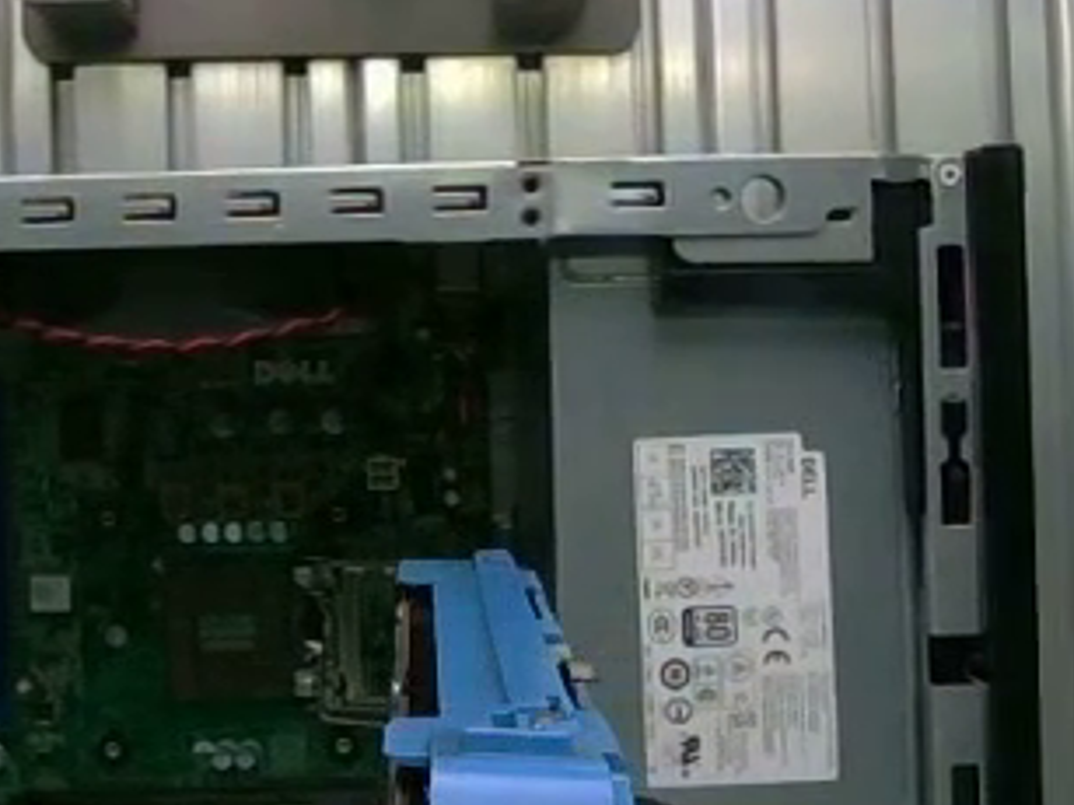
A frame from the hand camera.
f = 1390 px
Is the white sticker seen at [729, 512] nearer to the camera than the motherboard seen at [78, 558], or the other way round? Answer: The white sticker.
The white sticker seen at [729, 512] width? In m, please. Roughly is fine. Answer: 0.04 metres.
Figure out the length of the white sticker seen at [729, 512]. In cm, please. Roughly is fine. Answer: 8 centimetres.
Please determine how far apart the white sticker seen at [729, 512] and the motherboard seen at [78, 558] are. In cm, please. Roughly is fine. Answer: 23 centimetres.
